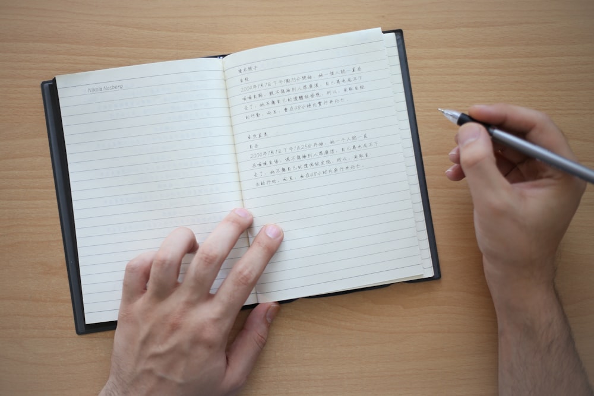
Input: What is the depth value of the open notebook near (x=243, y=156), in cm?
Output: approximately 39.9 cm
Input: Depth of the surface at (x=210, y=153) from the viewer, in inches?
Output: approximately 15.7 in
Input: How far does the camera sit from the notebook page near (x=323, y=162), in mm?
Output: approximately 399 mm
